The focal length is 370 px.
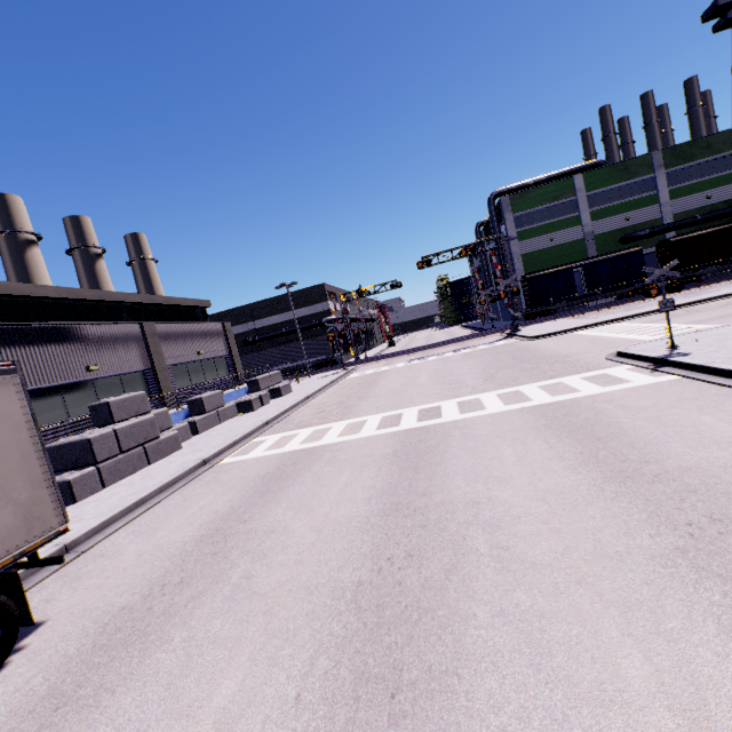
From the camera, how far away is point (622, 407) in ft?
28.9

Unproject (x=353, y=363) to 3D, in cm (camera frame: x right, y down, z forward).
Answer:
(-137, -33, 4178)

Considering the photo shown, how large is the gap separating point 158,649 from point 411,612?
3171 mm

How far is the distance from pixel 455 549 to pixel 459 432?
508 centimetres

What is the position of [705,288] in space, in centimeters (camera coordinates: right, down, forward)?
(2979, -678, 3216)

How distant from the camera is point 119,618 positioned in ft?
17.5

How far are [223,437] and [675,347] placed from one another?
57.3ft

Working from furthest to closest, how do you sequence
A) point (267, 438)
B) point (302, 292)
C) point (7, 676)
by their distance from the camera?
point (302, 292)
point (267, 438)
point (7, 676)

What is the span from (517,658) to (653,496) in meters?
3.33

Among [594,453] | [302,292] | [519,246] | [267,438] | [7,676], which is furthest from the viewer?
[302,292]

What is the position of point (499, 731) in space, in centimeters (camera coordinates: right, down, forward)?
(101, 276, 277)

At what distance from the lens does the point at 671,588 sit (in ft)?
11.9

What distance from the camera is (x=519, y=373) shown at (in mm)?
15812

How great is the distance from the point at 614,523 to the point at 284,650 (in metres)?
4.35

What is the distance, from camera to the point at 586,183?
136ft

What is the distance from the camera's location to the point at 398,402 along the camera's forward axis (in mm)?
16000

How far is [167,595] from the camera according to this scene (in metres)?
5.61

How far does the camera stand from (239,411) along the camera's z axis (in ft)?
74.4

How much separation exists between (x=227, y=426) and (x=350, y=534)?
14.9 meters

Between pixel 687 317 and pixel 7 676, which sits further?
pixel 687 317

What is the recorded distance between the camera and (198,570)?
241 inches

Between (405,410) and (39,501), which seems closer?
(39,501)

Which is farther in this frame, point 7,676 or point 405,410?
point 405,410
